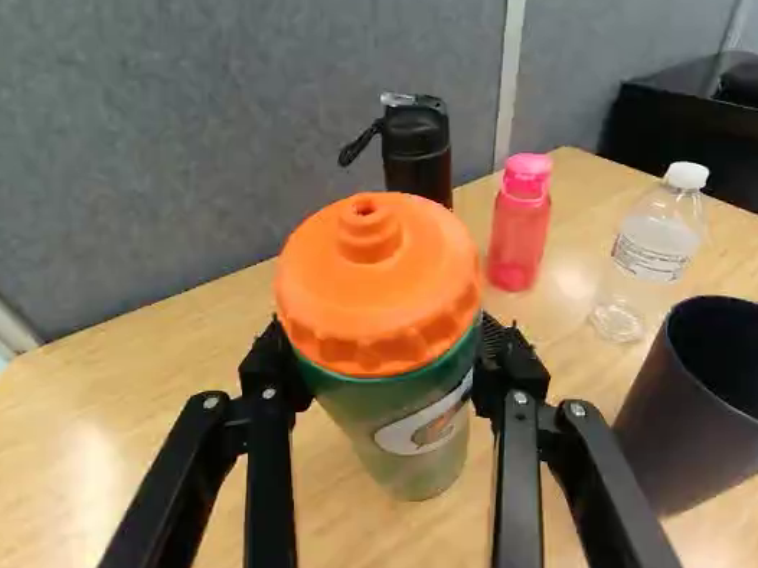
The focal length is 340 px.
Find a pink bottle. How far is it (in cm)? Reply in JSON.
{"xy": [522, 201], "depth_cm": 38.0}
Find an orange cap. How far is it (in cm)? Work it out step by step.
Location: (378, 273)
Edge pixels: (277, 296), (479, 271)
Span in the image = sqrt((479 - 277)**2 + (296 - 271)**2) = 204 px
Actual span ~ 6.0 cm
Distance = focal length * actual span / span in the image = 340 * 6.0 / 204 = 10.0 cm
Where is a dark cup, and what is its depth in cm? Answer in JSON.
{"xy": [737, 385], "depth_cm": 23.4}
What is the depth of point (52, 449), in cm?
34.7
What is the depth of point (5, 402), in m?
0.395
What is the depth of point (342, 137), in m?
0.555
